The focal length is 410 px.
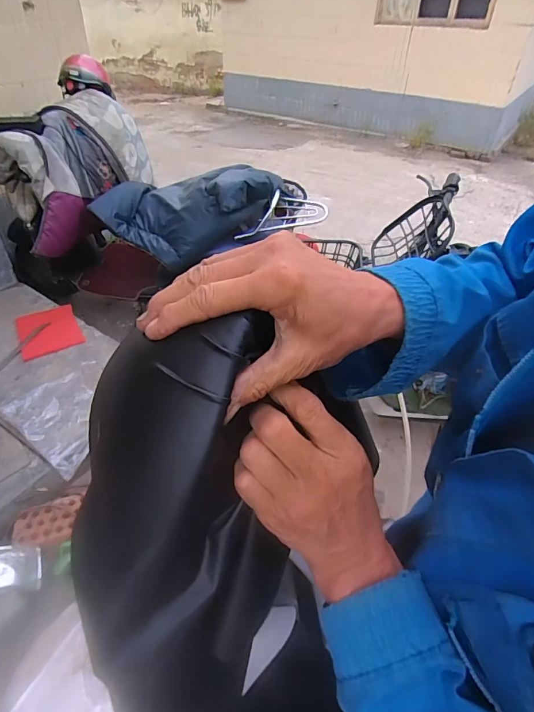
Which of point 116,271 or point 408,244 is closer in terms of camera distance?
point 408,244

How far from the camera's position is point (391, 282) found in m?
0.30

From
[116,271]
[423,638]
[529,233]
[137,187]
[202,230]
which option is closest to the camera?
[423,638]

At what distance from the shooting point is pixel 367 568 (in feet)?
0.99

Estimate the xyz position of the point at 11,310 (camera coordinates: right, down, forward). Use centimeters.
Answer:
(-109.0, -20.4, 172.8)

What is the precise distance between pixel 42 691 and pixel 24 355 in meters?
1.18

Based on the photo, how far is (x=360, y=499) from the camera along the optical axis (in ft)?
0.95

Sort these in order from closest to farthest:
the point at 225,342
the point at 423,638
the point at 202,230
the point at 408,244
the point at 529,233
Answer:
the point at 225,342 < the point at 423,638 < the point at 529,233 < the point at 408,244 < the point at 202,230

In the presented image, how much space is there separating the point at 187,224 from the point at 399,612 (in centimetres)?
156.5

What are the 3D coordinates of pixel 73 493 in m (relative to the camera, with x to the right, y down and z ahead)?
(-0.543, 0.380, 1.187)

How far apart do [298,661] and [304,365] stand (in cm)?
39.1

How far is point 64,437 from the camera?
1.25 meters

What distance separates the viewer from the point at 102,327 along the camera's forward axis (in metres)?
2.36

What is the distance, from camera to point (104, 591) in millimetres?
248

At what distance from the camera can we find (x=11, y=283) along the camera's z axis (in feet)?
6.10

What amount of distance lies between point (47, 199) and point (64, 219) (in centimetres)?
9.3

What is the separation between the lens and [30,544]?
3.545ft

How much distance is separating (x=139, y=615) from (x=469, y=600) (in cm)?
19.9

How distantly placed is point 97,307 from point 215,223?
1135mm

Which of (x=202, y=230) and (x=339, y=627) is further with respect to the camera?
(x=202, y=230)

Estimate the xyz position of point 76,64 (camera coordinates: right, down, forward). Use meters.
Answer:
(-0.899, -1.382, 1.822)

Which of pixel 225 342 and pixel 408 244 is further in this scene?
pixel 408 244

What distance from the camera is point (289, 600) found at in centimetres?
53.1
